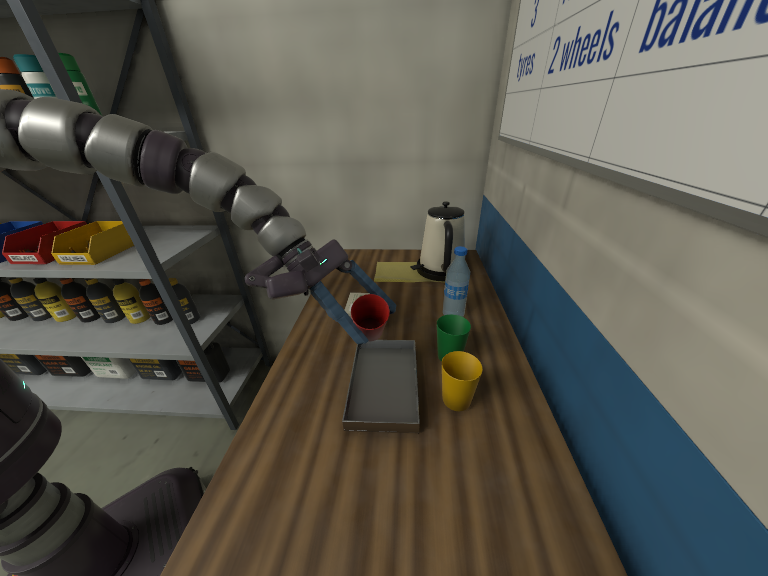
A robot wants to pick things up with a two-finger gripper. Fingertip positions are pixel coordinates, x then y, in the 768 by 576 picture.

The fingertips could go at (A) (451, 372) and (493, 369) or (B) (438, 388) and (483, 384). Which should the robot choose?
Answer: B

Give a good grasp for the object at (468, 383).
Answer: [[437, 384], [482, 391]]

